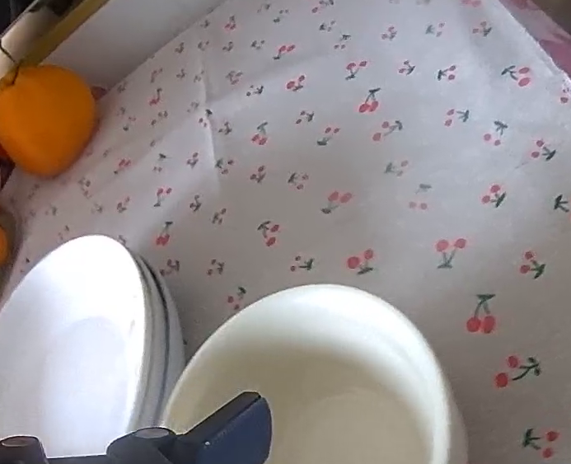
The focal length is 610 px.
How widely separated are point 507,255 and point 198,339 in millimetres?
165

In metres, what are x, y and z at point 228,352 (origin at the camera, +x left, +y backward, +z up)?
(0.021, -0.217, -0.042)

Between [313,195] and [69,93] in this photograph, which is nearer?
[313,195]

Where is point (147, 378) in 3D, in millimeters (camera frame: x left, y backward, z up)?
(64, -265, -63)

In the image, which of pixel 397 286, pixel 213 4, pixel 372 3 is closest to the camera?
pixel 397 286

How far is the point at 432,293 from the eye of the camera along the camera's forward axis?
25.2cm

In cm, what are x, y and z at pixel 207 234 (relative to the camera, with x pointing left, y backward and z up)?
(4.6, -36.0, -0.1)

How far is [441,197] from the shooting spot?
0.27m

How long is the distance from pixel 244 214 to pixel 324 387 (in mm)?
155

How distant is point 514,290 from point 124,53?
45.0 centimetres

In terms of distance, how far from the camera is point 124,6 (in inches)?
20.68

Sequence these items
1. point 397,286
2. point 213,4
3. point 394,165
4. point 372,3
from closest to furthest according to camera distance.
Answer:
1. point 397,286
2. point 394,165
3. point 372,3
4. point 213,4

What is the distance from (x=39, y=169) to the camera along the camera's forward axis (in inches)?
19.80

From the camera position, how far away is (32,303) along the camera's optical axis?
36.7cm

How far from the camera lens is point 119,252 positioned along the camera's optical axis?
0.32 m

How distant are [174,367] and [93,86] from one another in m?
0.38

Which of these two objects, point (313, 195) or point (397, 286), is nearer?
point (397, 286)

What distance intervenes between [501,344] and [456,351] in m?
0.02

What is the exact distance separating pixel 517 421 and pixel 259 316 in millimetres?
99

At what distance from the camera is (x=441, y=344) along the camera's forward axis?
0.779 feet

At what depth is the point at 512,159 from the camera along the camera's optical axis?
260mm

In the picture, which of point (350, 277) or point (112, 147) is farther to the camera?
point (112, 147)

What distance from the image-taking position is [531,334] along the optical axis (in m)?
0.22
